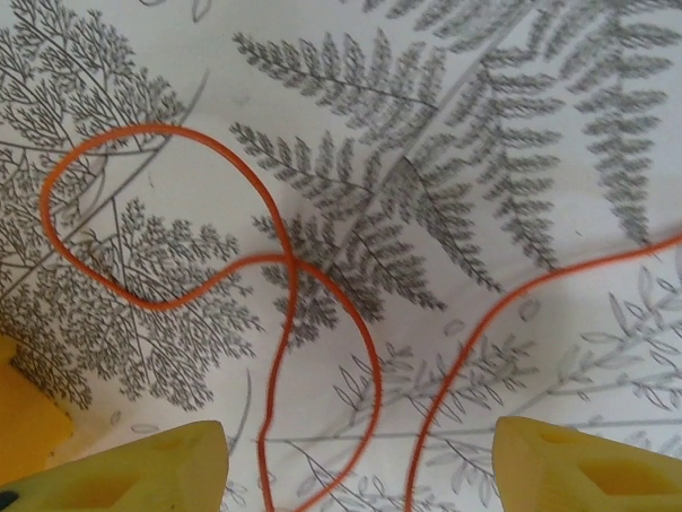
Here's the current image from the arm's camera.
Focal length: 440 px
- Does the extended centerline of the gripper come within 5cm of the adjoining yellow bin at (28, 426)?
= nope
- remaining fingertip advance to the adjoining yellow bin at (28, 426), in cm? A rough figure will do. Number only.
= 2
